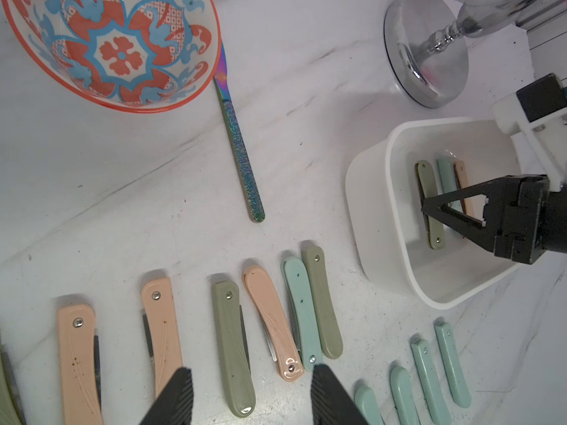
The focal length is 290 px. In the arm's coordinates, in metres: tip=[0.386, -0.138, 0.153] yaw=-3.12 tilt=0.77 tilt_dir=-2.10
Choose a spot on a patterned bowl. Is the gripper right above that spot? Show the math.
Patterned bowl: at (113, 21)
Going straight down, the gripper lands at: (241, 378)
Gap right in the picture ≈ -0.045 m
Gap up in the picture ≈ 0.203 m
Picture right, in the arm's axes = (cos(yaw), sin(yaw)) = (cos(-3.12), sin(-3.12)) = (-1.000, -0.022)
Picture up, in the arm's axes = (-sin(yaw), cos(yaw)) = (0.022, -1.000)
Move = gap right × picture right + gap up × picture up = -0.045 × (-1.000, -0.022) + 0.203 × (0.022, -1.000) = (0.049, -0.202) m
New position = tip + move = (0.386, -0.138) + (0.049, -0.202) = (0.435, -0.340) m
Distance to move = √(0.049² + (-0.202)²) = 0.208 m
Lined up (within 0.02 m)? 0.208 ≥ 0.02, so no
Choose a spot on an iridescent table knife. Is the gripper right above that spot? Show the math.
Iridescent table knife: at (239, 151)
Going straight down, the gripper lands at: (241, 378)
Gap right in the picture ≈ 0.063 m
Gap up in the picture ≈ 0.128 m
Picture right, in the arm's axes = (cos(yaw), sin(yaw)) = (cos(-3.12), sin(-3.12)) = (-1.000, -0.022)
Picture up, in the arm's axes = (-sin(yaw), cos(yaw)) = (0.022, -1.000)
Move = gap right × picture right + gap up × picture up = 0.063 × (-1.000, -0.022) + 0.128 × (0.022, -1.000) = (-0.060, -0.129) m
New position = tip + move = (0.386, -0.138) + (-0.060, -0.129) = (0.326, -0.267) m
Distance to move = √((-0.060)² + (-0.129)²) = 0.142 m
Lined up (within 0.02 m)? 0.142 ≥ 0.02, so no
